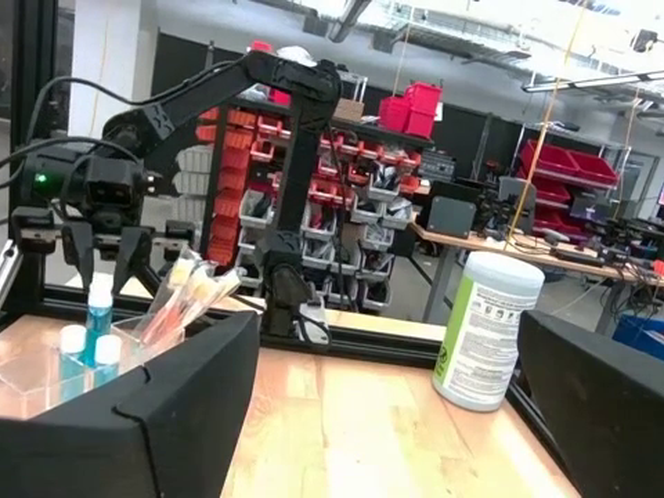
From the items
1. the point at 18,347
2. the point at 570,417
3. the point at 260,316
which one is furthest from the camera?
the point at 260,316

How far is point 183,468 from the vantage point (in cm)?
7.0

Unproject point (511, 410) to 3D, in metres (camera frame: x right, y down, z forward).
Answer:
(0.268, 0.241, 0.655)

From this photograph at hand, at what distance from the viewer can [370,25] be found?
4.929 m

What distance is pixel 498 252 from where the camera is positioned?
2.210m

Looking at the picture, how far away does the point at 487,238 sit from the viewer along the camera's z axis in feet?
7.957

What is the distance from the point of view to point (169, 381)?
0.069 metres

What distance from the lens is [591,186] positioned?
4.754m

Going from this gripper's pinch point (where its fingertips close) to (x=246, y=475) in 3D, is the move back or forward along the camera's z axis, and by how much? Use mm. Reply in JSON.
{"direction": "forward", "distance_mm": 330}

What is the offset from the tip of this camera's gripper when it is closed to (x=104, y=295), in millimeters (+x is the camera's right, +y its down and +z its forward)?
(-233, 26, 325)

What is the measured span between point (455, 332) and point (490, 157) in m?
4.850

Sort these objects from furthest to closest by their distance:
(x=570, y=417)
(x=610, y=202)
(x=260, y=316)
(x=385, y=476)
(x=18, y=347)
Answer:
1. (x=610, y=202)
2. (x=260, y=316)
3. (x=18, y=347)
4. (x=385, y=476)
5. (x=570, y=417)

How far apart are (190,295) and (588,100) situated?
19.920 ft

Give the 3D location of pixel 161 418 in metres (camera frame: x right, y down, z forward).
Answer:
(-0.024, 0.024, 0.063)

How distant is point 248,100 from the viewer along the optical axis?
2315 millimetres

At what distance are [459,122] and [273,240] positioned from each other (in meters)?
4.805

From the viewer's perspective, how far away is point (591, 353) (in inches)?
3.07

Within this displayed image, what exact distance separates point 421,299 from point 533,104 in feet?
10.814

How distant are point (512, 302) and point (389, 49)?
16.802 ft

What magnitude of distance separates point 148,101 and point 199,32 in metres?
4.750

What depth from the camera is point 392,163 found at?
2229 mm

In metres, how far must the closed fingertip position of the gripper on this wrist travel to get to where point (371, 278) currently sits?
2.270

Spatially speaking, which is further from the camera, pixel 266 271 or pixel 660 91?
pixel 660 91

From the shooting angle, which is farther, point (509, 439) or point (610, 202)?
point (610, 202)

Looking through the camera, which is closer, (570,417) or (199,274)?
(570,417)

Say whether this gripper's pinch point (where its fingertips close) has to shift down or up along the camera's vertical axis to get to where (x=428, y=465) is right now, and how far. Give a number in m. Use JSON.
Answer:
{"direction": "down", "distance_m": 0.229}

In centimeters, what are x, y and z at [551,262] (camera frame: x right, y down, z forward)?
(115.8, 6.9, 230.8)
